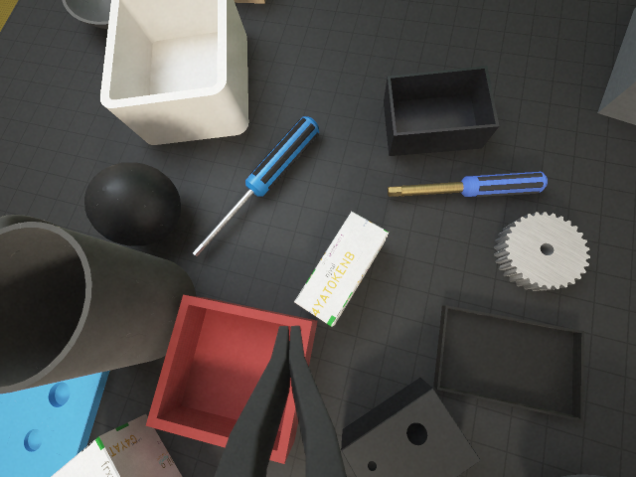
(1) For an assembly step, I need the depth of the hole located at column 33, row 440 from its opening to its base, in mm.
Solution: 3
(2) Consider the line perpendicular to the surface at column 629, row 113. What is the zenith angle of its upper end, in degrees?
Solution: 90
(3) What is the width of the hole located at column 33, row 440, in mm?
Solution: 15
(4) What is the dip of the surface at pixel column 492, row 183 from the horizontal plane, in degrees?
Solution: 10
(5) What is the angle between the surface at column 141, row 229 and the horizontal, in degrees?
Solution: 66
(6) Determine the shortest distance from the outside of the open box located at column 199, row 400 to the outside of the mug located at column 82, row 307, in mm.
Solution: 5
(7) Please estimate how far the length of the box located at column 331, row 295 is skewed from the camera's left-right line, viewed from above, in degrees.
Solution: 58
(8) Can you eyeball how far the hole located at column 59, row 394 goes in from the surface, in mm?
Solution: 5
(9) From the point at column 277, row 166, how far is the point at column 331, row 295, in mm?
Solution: 113
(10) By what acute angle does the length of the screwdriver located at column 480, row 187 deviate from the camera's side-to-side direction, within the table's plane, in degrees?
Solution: 2
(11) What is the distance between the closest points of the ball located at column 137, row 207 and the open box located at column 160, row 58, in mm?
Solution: 39
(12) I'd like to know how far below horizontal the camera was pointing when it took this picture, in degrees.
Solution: 75
